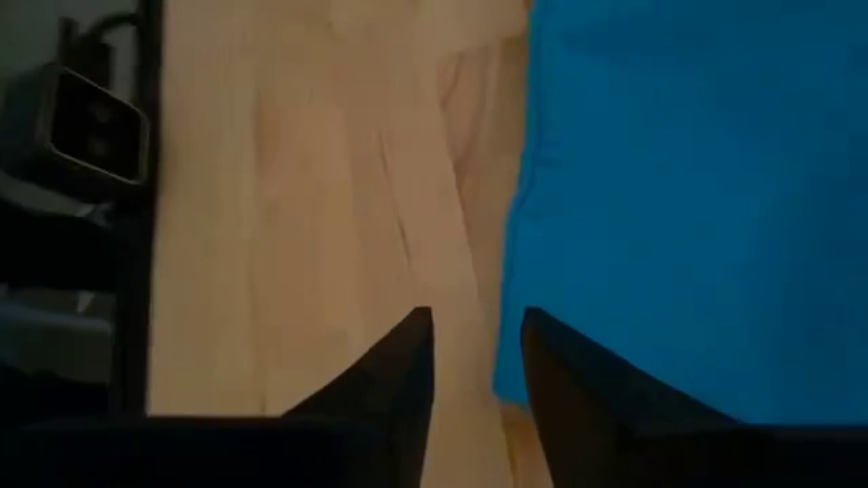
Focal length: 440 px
Input: How much does the wrist need to advance for the fingertips to be even with the blue cloth at (688, 229)?
Output: Around 2.1 in.
Input: is it lined up with the blue cloth at (688, 229) within 2 in or not
Output: No.
